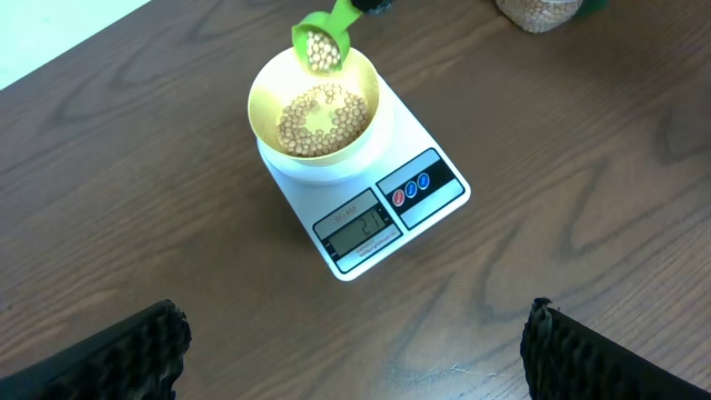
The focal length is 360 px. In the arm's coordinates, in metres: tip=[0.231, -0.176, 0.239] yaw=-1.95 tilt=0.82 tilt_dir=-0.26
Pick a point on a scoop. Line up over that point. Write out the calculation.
Scoop: at (331, 22)
Where the gripper would land: (389, 333)
Offset right in the image ≈ -0.032 m
Offset up in the image ≈ 0.210 m
Image right, in the arm's axes = (cos(yaw), sin(yaw)) = (cos(-1.95), sin(-1.95)) = (-0.370, -0.929)
Image up, in the arm's axes = (-sin(yaw), cos(yaw)) = (0.929, -0.370)
Move = offset right × image right + offset up × image up = -0.032 × (-0.370, -0.929) + 0.210 × (0.929, -0.370) = (0.207, -0.048) m
Target = tip + move = (0.231, -0.176) + (0.207, -0.048) = (0.438, -0.224) m
Distance to move = √(0.207² + (-0.048)²) = 0.212 m
Lined up already (within 0.02 m)? 0.212 ≥ 0.02, so no
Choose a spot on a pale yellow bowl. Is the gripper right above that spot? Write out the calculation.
Pale yellow bowl: at (284, 81)
Where the gripper would land: (389, 333)
Offset right in the image ≈ -0.094 m
Offset up in the image ≈ 0.228 m
Image right, in the arm's axes = (cos(yaw), sin(yaw)) = (cos(-1.95), sin(-1.95)) = (-0.370, -0.929)
Image up, in the arm's axes = (-sin(yaw), cos(yaw)) = (0.929, -0.370)
Move = offset right × image right + offset up × image up = -0.094 × (-0.370, -0.929) + 0.228 × (0.929, -0.370) = (0.247, 0.003) m
Target = tip + move = (0.231, -0.176) + (0.247, 0.003) = (0.478, -0.173) m
Distance to move = √(0.247² + 0.003²) = 0.247 m
Lined up (within 0.02 m)? 0.247 ≥ 0.02, so no
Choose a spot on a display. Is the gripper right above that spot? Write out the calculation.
Display: at (369, 222)
Where the gripper would land: (389, 333)
Offset right in the image ≈ -0.016 m
Offset up in the image ≈ 0.098 m
Image right, in the arm's axes = (cos(yaw), sin(yaw)) = (cos(-1.95), sin(-1.95)) = (-0.370, -0.929)
Image up, in the arm's axes = (-sin(yaw), cos(yaw)) = (0.929, -0.370)
Move = offset right × image right + offset up × image up = -0.016 × (-0.370, -0.929) + 0.098 × (0.929, -0.370) = (0.097, -0.021) m
Target = tip + move = (0.231, -0.176) + (0.097, -0.021) = (0.328, -0.197) m
Distance to move = √(0.097² + (-0.021)²) = 0.099 m
Lined up (within 0.02 m)? 0.099 ≥ 0.02, so no
